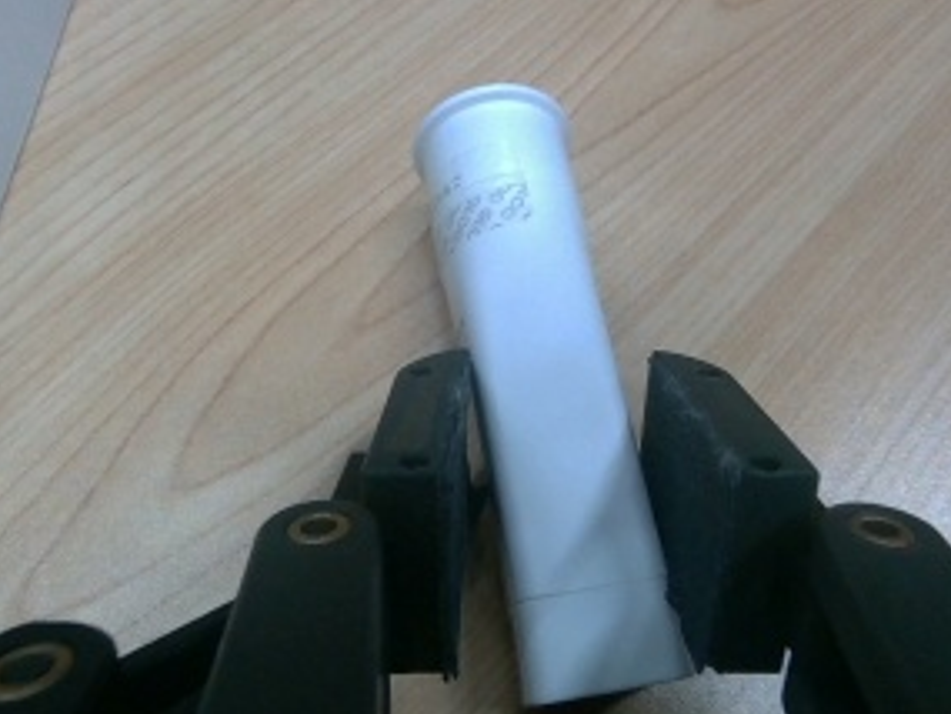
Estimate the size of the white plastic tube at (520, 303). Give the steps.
Real size ≈ 7.7 cm
Edges: (472, 93), (609, 691)
Size in pixels = √((609 − 472)² + (691 − 93)²) = 613 px
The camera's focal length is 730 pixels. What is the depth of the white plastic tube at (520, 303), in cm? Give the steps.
Distance from the camera = focal length × real size ÷ size in pixels = 730 × 7.7 ÷ 613 = 9.2 cm
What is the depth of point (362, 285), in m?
0.129
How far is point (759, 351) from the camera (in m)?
0.123
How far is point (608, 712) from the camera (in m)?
0.101
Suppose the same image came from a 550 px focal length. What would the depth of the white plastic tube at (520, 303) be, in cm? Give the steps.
Distance from the camera = focal length × real size ÷ size in pixels = 550 × 7.7 ÷ 613 = 6.9 cm
